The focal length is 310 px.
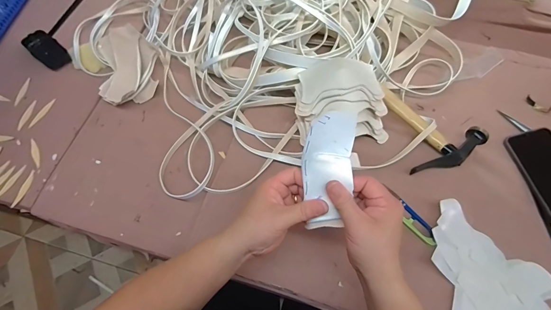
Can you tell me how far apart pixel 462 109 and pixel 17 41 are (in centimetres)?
93.1

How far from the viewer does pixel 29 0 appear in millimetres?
732

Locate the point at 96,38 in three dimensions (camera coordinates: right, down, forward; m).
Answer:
(-0.386, -0.251, 0.665)

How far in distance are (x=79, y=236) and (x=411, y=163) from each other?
3.918 ft

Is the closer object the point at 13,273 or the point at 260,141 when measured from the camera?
the point at 260,141

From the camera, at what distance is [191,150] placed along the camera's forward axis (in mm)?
541

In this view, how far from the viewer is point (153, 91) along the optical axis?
614 millimetres

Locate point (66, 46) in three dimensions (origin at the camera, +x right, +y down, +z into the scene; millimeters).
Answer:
(-443, -231, 656)

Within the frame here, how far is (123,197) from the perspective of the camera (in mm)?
528

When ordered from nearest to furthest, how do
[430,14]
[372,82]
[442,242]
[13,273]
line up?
[442,242] → [372,82] → [430,14] → [13,273]

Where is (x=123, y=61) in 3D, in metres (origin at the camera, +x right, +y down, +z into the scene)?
(-0.294, -0.182, 0.600)

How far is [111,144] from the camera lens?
1.903ft

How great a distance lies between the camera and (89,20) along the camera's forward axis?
0.691m

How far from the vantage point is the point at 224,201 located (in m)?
0.507

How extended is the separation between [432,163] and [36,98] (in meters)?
0.758

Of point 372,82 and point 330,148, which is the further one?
point 372,82

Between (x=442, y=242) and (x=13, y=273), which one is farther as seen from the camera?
(x=13, y=273)

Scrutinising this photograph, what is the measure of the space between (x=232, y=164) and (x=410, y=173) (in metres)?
0.292

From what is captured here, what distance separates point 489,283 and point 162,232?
495mm

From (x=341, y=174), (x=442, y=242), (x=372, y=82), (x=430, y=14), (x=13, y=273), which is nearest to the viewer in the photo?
(x=341, y=174)

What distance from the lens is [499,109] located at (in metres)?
0.575

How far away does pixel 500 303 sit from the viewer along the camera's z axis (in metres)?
0.429

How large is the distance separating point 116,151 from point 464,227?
59.4 centimetres
